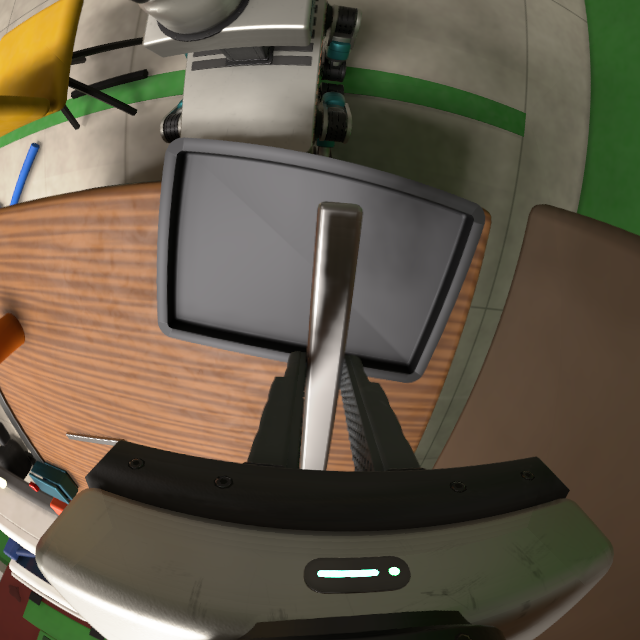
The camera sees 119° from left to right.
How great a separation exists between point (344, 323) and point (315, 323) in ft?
0.056

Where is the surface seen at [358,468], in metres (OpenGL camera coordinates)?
(0.016, -0.060, -0.114)

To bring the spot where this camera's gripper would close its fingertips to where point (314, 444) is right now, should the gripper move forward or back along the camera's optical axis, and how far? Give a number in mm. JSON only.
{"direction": "forward", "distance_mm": 23}

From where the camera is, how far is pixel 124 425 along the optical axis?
62.3cm

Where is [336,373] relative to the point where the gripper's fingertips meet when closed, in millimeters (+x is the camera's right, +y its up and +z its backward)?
(8, -1, 10)

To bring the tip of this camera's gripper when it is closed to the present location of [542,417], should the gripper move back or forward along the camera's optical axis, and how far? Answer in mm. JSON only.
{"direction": "forward", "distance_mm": 49}

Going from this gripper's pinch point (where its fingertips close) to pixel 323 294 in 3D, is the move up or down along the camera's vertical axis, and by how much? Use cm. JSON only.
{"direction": "up", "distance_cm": 4.8}

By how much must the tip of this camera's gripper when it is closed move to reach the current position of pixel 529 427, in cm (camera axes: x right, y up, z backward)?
(23.2, -8.6, -6.8)

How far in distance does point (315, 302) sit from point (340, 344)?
0.103 ft

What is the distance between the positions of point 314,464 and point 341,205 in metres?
0.204

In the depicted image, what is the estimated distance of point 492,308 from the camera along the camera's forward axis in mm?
1416

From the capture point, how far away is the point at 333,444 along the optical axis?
0.622 meters

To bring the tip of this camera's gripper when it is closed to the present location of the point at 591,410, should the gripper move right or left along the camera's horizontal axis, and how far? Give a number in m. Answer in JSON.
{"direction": "right", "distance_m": 0.238}

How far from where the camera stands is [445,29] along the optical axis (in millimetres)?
804

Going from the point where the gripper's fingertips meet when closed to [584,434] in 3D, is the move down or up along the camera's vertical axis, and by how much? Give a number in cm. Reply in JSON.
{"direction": "down", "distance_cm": 6.9}

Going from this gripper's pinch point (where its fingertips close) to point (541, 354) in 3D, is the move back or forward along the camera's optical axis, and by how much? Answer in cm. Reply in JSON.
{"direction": "forward", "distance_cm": 6.7}

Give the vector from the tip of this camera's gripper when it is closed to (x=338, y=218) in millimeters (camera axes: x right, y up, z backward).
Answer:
(7, 86, 55)

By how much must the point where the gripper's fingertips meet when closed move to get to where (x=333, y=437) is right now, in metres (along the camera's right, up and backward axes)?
(0.026, -0.212, -0.406)

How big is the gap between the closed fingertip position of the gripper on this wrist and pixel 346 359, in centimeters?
2.0

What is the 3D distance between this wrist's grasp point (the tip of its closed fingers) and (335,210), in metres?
0.106
